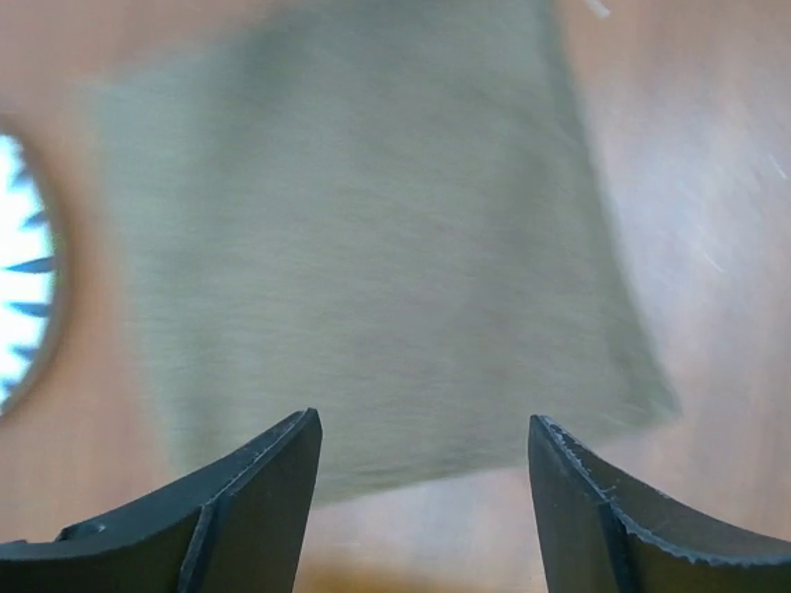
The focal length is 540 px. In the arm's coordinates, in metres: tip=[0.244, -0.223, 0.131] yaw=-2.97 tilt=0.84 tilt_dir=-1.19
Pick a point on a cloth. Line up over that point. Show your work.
Cloth: pixel (355, 211)
Spot straight below the gripper: (484, 382)
Gap right in the picture ≈ -0.065 m
Gap up in the picture ≈ 0.083 m
Picture right, in the arm's axes = (cos(yaw), sin(yaw)) = (cos(-2.97), sin(-2.97)) = (-0.985, -0.171)
Picture up, in the arm's axes = (-sin(yaw), cos(yaw)) = (0.171, -0.985)
Move = gap right · picture right + gap up · picture up = -0.065 · (-0.985, -0.171) + 0.083 · (0.171, -0.985) = (0.078, -0.071) m
New position = tip + move = (0.244, -0.223) + (0.078, -0.071) = (0.322, -0.294) m
Length of the move = √(0.078² + (-0.071)²) = 0.105 m
Lined up already (within 0.02 m)? 0.105 ≥ 0.02, so no
